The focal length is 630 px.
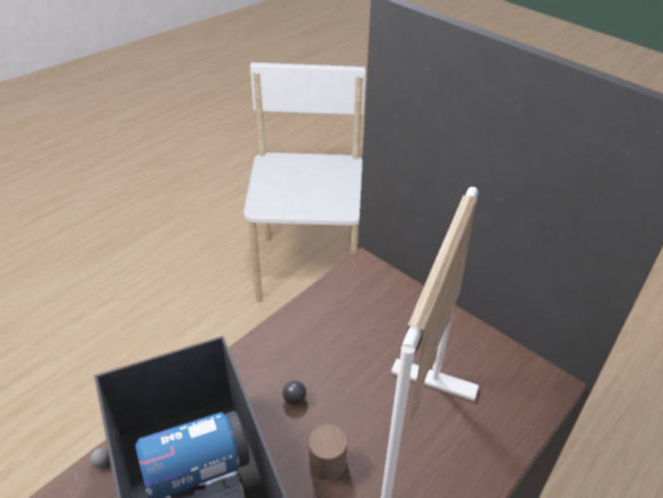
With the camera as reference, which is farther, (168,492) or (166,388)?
(166,388)

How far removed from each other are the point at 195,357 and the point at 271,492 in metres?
0.245

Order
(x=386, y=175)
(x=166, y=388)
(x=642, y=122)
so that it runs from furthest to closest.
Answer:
(x=386, y=175), (x=166, y=388), (x=642, y=122)

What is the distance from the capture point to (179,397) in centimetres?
108.1

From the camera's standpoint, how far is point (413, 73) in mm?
1088

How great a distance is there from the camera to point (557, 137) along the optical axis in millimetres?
953

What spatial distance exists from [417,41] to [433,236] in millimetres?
391

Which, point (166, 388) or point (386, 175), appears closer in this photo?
point (166, 388)

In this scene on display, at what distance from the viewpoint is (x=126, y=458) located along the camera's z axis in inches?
41.44

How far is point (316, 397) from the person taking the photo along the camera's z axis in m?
1.145

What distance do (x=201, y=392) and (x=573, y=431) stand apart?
61.53 inches

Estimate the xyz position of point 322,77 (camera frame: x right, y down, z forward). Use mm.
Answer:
(-34, -637, 2345)

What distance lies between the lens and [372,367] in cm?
119.6

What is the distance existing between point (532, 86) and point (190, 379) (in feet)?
2.368

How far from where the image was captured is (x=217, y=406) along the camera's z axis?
1.127 m

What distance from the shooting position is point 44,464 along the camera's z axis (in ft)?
6.803

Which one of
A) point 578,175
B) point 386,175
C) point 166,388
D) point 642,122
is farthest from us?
point 386,175

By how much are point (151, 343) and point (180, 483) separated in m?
1.641

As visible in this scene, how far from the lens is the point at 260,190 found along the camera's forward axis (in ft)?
7.900

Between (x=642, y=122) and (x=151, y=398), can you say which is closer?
(x=642, y=122)

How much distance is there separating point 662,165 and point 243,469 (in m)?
0.794

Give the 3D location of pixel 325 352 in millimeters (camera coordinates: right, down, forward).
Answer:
(-12, 200, 1222)

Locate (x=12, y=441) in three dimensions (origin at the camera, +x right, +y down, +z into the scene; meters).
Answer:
(-1.050, 0.633, 2.136)
